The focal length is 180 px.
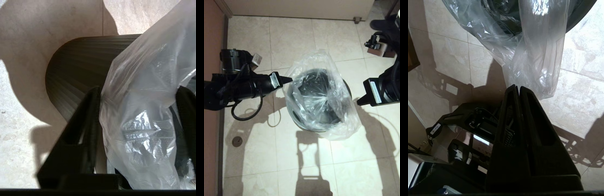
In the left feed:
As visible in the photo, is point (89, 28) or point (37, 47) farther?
point (89, 28)

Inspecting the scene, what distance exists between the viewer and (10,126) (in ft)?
1.285

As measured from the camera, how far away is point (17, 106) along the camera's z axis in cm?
38.8

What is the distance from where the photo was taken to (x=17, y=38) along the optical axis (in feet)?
1.167

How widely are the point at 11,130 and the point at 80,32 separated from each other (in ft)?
0.858

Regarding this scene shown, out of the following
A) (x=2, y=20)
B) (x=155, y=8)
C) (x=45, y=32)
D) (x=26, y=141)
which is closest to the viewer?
(x=2, y=20)

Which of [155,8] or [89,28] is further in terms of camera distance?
[155,8]

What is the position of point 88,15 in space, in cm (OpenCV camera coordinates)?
(-2.3, -18.7, 40.9)

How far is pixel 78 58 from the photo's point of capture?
0.951 ft

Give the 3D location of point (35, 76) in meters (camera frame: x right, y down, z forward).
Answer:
(-0.132, -0.045, 0.391)

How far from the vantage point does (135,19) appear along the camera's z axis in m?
0.474

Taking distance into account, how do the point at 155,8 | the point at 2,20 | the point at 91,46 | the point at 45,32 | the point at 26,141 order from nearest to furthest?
the point at 91,46
the point at 2,20
the point at 45,32
the point at 26,141
the point at 155,8

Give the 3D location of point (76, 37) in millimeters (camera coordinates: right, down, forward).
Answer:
(-50, -137, 409)

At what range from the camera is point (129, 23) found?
471 mm

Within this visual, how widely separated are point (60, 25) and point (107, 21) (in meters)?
0.119

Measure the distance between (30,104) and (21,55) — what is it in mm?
102

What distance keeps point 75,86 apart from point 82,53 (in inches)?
2.49

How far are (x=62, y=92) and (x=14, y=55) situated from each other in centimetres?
13.6

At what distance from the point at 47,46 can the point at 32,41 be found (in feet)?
0.095

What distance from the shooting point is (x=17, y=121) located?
1.300 feet

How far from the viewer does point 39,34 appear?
37.3cm

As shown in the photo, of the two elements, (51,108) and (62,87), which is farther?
(51,108)

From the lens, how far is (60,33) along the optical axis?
39.2cm
